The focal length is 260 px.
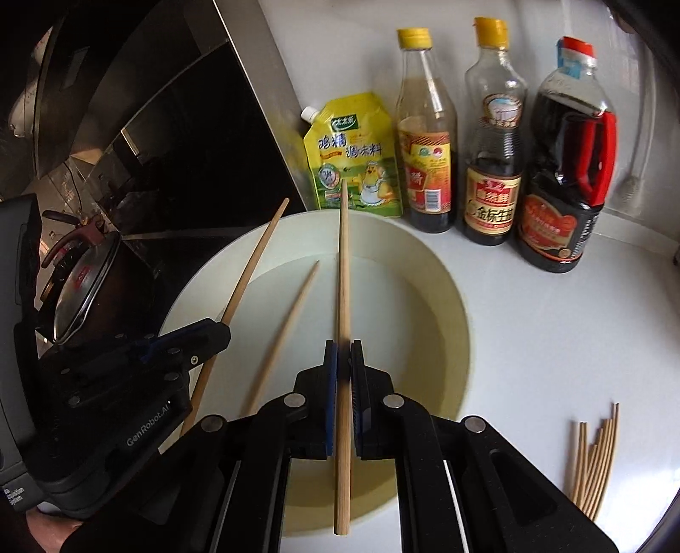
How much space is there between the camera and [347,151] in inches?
12.37

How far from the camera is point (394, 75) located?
0.226 meters

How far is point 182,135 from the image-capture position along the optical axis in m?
0.285

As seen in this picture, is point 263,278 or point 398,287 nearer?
point 398,287

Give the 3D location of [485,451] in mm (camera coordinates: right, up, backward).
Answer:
(39, -44, -53)

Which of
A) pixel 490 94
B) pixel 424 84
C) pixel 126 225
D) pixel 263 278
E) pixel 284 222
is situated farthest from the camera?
pixel 126 225

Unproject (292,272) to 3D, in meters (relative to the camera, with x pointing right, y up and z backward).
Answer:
(-0.058, 0.021, -0.302)

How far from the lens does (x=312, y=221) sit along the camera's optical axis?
0.273 m

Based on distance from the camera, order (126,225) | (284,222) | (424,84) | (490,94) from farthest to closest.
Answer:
(126,225) > (284,222) > (424,84) > (490,94)

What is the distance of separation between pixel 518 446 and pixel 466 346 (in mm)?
119

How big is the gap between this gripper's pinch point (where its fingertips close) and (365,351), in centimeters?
9.8

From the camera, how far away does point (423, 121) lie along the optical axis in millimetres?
208

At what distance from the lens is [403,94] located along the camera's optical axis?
0.202 metres

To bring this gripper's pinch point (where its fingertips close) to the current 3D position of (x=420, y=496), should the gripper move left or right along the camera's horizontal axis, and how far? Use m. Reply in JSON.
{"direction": "right", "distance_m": 0.016}

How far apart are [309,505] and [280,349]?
0.149m

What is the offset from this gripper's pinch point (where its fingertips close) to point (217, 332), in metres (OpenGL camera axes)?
(-0.078, 0.010, -0.019)

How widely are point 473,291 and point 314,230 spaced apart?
0.608ft

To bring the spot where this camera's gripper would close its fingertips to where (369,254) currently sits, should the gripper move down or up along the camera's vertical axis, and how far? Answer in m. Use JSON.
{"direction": "up", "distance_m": 0.074}

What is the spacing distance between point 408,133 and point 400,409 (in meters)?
0.248

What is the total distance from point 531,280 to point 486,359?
11.5 centimetres

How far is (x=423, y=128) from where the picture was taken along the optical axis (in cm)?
21.3

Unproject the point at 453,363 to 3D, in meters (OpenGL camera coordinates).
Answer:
(0.086, -0.056, -0.182)

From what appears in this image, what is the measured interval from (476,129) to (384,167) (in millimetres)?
137

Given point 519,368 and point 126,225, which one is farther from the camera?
point 126,225

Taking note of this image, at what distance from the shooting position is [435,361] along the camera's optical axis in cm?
20.1

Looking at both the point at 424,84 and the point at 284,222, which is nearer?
the point at 424,84

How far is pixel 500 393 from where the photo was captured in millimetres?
187
